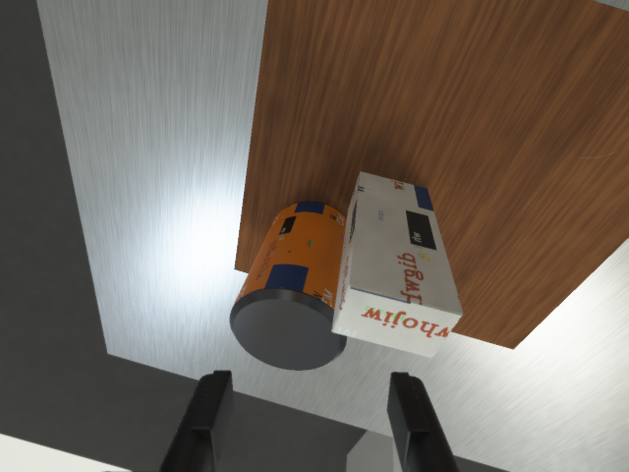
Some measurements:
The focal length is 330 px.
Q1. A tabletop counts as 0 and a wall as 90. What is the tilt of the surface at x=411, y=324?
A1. approximately 0 degrees

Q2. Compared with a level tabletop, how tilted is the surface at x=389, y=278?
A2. approximately 90 degrees

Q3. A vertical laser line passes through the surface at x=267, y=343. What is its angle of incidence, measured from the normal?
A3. approximately 0 degrees

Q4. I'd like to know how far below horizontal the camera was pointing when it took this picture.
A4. approximately 54 degrees

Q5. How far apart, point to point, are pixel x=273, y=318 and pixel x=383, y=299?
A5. approximately 73 millimetres

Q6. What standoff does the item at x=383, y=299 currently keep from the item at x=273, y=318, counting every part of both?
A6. approximately 5 millimetres

